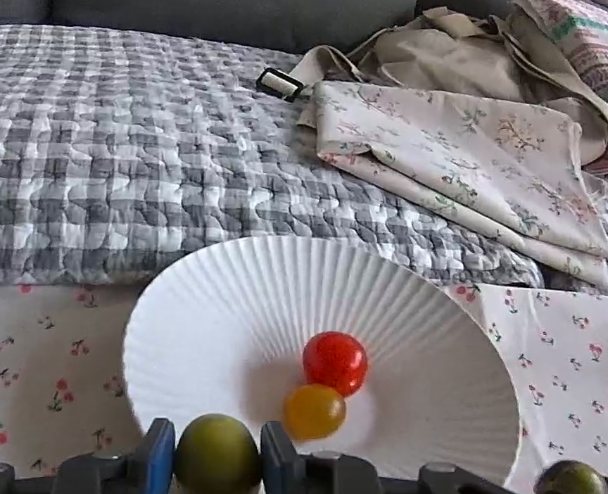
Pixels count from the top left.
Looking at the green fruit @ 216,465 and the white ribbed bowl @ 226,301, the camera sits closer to the green fruit.
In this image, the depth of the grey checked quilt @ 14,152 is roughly 31.7 cm.
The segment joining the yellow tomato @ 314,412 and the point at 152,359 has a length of 8.4 cm.
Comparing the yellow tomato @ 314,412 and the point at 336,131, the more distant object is the point at 336,131.
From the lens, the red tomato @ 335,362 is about 26.8 cm away.
